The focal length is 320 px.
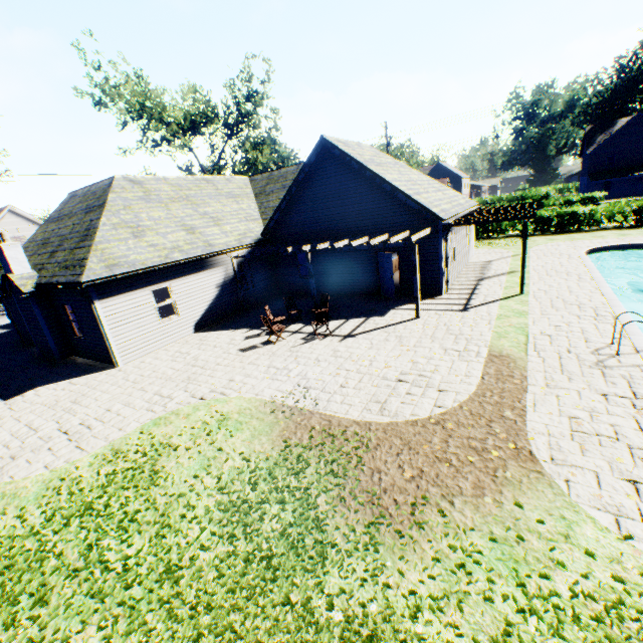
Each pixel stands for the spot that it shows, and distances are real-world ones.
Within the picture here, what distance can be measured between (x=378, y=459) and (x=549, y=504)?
264 cm

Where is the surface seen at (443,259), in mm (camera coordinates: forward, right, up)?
(14867, 5645, 2857)

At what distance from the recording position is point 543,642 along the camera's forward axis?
11.0 ft

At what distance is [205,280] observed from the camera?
51.6 ft

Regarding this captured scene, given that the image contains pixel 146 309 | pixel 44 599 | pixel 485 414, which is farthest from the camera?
pixel 146 309

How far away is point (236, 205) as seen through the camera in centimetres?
2038

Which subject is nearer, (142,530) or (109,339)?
(142,530)

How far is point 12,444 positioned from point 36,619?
606cm

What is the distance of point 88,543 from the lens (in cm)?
520

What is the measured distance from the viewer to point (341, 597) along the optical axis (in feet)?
13.1

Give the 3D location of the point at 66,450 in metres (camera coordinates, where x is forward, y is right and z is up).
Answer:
(7.82, -6.20, -3.14)

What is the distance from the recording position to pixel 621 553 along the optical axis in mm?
3977

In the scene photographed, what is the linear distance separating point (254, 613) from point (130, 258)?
1289 cm

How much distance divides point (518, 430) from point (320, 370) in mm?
5298

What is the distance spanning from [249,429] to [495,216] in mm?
13928

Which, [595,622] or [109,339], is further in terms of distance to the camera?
[109,339]

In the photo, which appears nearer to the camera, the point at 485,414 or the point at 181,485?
the point at 181,485

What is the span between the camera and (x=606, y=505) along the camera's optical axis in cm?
459

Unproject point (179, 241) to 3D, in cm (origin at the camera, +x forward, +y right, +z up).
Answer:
(1515, -670, 376)

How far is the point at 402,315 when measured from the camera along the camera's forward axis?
43.7ft

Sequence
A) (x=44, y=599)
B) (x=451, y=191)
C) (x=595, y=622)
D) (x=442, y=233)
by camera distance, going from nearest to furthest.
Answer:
(x=595, y=622), (x=44, y=599), (x=442, y=233), (x=451, y=191)

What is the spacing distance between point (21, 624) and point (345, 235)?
15.9 m

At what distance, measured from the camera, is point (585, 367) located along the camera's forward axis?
7906 millimetres
